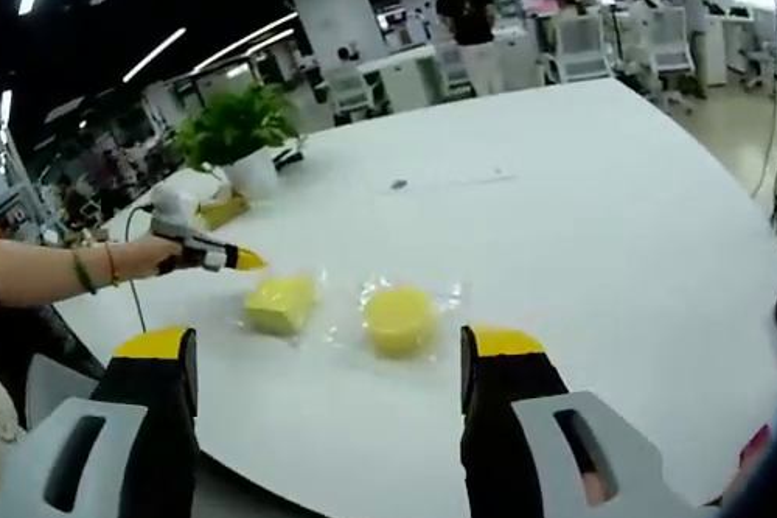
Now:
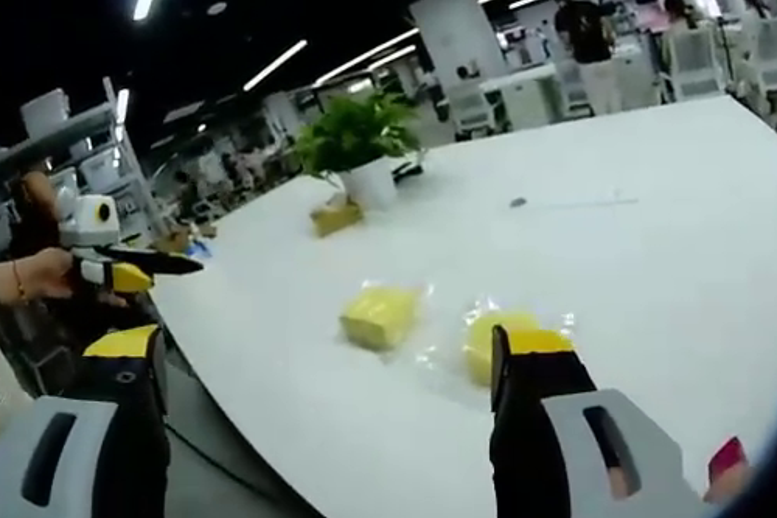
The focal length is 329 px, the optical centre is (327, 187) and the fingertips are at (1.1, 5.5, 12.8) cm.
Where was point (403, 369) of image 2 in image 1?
[311, 350]
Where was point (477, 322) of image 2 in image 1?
[372, 300]
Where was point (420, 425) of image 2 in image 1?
[338, 400]
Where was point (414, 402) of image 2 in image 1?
[327, 380]
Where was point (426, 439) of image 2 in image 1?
[347, 412]
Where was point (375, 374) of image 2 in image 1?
[285, 357]
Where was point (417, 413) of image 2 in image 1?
[333, 389]
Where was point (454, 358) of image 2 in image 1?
[356, 335]
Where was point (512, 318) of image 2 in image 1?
[406, 294]
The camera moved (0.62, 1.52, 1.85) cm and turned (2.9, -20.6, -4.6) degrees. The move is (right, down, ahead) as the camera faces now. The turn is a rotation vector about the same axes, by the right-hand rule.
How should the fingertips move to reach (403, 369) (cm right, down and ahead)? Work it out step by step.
Match in image 1: (311, 350)
Lens distortion: too large to triangulate
Depth by eye ≈ 32.5 cm
Right of the camera ≈ 8.6 cm
Down from the camera ≈ 20.7 cm
Offset = (right, down, depth) - fingertips = (8.6, 20.7, 32.5) - (1.1, 5.5, 12.8) = (7.5, 15.2, 19.7) cm
Would the fingertips close on that exact spot? no
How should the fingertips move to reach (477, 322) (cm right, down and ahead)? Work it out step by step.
Match in image 1: (372, 300)
Lens distortion: too large to triangulate
Depth by eye ≈ 29.8 cm
Right of the camera ≈ 15.8 cm
Down from the camera ≈ 14.2 cm
Offset = (right, down, depth) - fingertips = (15.8, 14.2, 29.8) - (1.1, 5.5, 12.8) = (14.7, 8.7, 17.0) cm
Would the fingertips close on that exact spot? no
